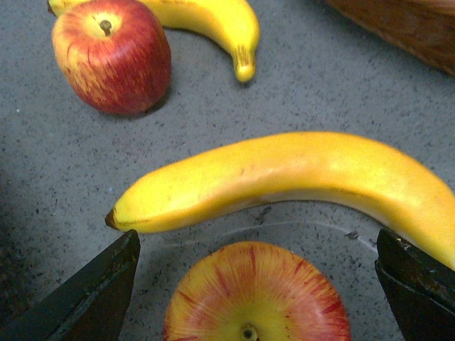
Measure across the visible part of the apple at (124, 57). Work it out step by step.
Physical size ≈ 6.6 cm
Opposite edges: (55, 57), (170, 57)
Apparent size = 170 − 55 = 115 px
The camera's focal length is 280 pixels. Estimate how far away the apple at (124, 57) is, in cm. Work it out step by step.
Distance from the camera = focal length × physical size ÷ apparent size = 280 × 6.6 ÷ 115 = 16.1 cm
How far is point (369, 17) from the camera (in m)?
0.23
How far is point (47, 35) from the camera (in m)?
0.26
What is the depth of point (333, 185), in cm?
14.6
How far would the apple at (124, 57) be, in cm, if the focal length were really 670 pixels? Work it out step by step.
Distance from the camera = focal length × physical size ÷ apparent size = 670 × 6.6 ÷ 115 = 38.5 cm
